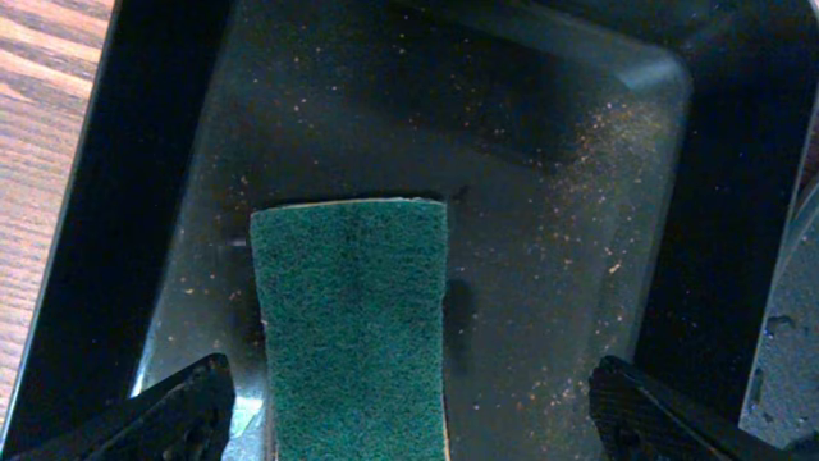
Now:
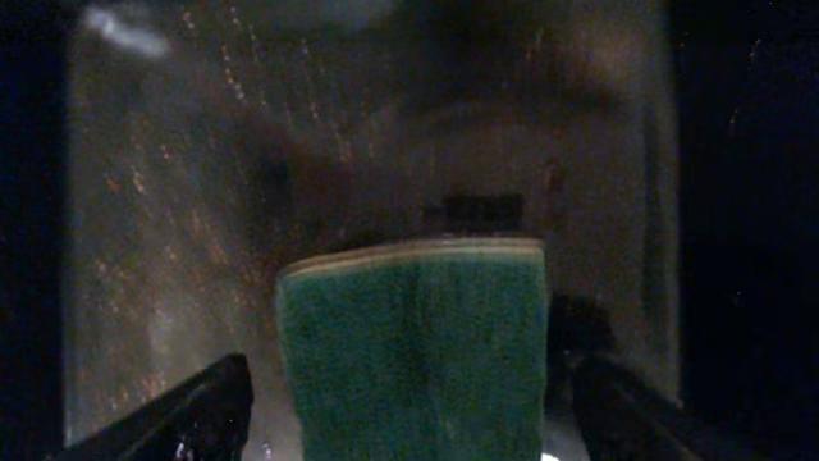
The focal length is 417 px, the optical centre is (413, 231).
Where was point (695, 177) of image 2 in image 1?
[671, 227]
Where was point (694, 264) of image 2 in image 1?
[655, 280]
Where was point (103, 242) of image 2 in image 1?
[236, 138]
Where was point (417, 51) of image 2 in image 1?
[532, 85]
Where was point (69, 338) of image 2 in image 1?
[179, 211]
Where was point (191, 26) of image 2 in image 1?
out of view
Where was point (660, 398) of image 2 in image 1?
on the gripper
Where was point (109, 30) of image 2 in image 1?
out of view
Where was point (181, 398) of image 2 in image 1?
on the gripper
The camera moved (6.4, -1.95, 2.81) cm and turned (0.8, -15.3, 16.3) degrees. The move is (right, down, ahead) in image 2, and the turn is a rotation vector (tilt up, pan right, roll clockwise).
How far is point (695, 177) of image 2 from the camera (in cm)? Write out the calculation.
Match in image 1: (671, 227)
Lens distortion: small
Corrected for the turn = (671, 227) rotated by (-0.8, 15.3, -16.3) degrees = (844, 124)
Disparity in x = 844 - 695 = 149 px
Pixels from centre = 844 - 413 = 431 px
Depth = (focal length * move right - pixels from centre * move ahead) / disparity = (417 * 6.4 - 431 * 2.81) / 149 = (2668.8 - 1211.11) / 149 = 1457.69 / 149 = 9.8 cm
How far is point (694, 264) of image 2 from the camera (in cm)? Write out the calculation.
Match in image 1: (655, 280)
Lens distortion: small
Corrected for the turn = (655, 280) rotated by (-0.8, 15.3, -16.3) degrees = (842, 193)
Disparity in x = 842 - 694 = 148 px
Pixels from centre = 842 - 413 = 429 px
Depth = (focal length * move right - pixels from centre * move ahead) / disparity = (417 * 6.4 - 429 * 2.81) / 148 = (2668.8 - 1205.49) / 148 = 1463.31 / 148 = 9.9 cm
